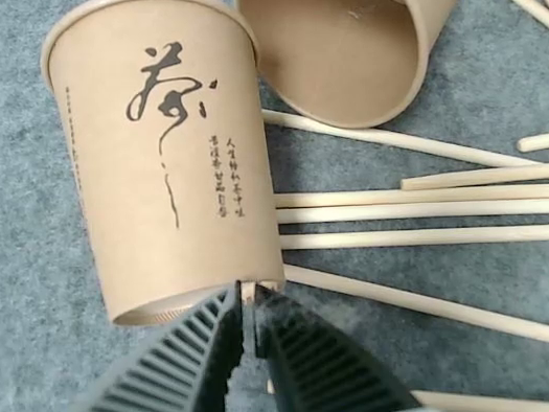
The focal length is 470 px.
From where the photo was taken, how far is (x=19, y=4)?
0.172 m

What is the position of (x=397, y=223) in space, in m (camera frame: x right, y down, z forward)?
(0.039, 0.005, 0.149)

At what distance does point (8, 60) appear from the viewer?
0.167 m

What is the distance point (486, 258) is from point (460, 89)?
0.190 feet

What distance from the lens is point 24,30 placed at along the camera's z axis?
170 millimetres

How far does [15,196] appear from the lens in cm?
15.8

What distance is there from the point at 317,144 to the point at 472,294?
67mm

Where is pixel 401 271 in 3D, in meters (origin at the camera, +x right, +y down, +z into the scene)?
(0.039, 0.020, 0.146)

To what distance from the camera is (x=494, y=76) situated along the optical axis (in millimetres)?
160

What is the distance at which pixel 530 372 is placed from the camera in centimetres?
14.3

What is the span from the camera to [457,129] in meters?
0.157

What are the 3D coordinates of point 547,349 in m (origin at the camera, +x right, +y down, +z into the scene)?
(0.083, 0.044, 0.145)

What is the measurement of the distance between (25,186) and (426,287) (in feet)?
0.432

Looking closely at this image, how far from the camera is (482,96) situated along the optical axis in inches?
6.26

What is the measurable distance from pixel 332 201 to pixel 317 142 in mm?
23

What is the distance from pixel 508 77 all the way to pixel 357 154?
0.057 metres

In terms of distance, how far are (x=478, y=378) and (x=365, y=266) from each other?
4.6 centimetres

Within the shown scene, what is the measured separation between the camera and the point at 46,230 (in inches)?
5.95
